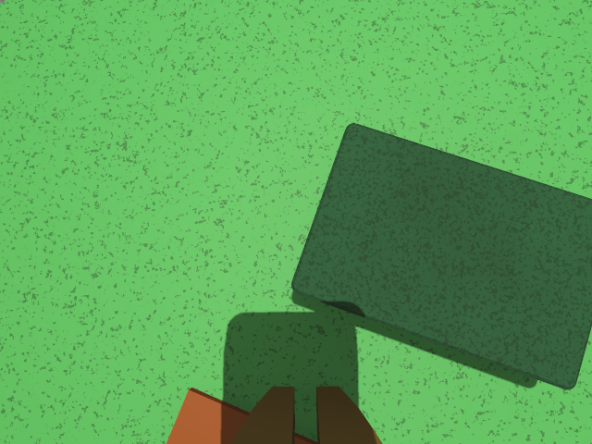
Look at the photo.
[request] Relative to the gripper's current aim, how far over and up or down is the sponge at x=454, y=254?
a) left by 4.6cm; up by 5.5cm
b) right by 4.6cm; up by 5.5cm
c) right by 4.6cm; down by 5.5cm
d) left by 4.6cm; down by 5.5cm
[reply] b
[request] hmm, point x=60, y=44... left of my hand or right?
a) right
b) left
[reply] b
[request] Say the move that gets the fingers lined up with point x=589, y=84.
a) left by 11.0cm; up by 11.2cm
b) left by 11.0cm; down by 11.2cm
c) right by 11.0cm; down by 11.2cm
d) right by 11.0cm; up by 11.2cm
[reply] d
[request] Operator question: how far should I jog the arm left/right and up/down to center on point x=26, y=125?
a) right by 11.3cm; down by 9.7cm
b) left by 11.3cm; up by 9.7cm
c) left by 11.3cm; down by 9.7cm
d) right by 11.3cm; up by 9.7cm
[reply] b
